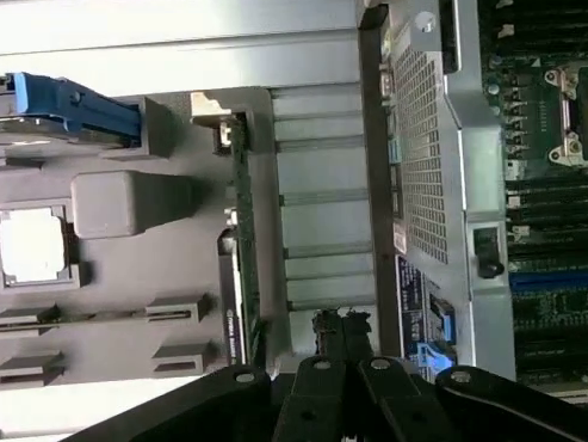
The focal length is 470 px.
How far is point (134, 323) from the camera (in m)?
0.335
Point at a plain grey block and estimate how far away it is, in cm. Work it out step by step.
Location: (117, 203)
Edge pixels: (130, 171), (135, 234)
Apparent span = √((135 - 130)² + (234 - 171)²) = 63 px
Real span ≈ 2.7 cm
Depth = focal length × real span / apparent span = 470 × 2.7 / 63 = 20.1 cm
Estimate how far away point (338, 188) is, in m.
0.345
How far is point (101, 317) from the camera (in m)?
0.331
